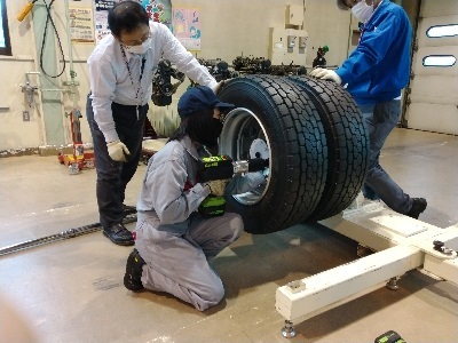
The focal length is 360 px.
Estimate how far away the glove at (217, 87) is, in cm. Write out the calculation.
Edge pixels: (212, 90), (224, 81)
Real span ≈ 10.5 cm
Span in the image = √((224 - 212)² + (90 - 81)²) = 15 px
Depth = focal length × real span / span in the image = 360 × 10.5 / 15 = 252.0 cm
